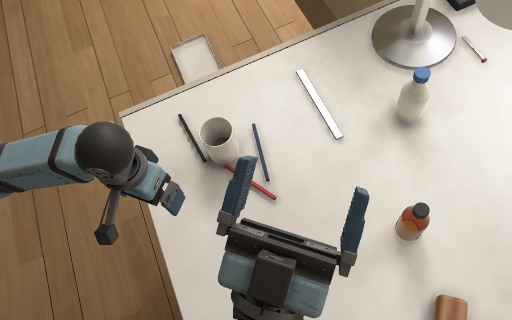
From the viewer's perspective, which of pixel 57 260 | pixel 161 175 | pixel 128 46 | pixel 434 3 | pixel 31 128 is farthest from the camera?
pixel 128 46

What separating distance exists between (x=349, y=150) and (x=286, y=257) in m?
0.794

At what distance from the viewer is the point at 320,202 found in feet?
3.450

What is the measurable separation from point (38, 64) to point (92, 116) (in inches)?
23.58

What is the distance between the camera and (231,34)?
2.460m

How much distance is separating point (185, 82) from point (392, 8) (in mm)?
1336

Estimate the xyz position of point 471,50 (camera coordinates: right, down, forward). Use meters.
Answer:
(0.620, -0.315, 1.185)

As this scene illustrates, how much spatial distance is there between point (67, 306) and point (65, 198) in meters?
0.545

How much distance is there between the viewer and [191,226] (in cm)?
107.1

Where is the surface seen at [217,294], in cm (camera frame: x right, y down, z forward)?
(-9.2, 32.2, 98.8)

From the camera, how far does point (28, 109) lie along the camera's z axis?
2.424m

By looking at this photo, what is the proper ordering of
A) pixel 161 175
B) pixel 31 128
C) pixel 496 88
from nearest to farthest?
pixel 161 175 < pixel 496 88 < pixel 31 128

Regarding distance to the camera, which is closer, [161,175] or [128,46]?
[161,175]

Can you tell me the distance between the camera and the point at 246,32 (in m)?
2.451

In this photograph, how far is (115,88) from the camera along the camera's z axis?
2403 mm

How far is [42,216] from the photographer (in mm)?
2106

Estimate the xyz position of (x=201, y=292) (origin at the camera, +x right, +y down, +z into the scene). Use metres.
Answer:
(-0.132, 0.320, 0.995)

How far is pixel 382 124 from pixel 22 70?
7.713 ft

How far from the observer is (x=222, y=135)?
115.3cm

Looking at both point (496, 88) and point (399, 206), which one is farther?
point (496, 88)

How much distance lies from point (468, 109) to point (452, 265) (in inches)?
16.85

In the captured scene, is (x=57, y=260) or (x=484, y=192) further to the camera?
(x=57, y=260)

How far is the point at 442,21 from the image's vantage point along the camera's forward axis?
122.0 cm
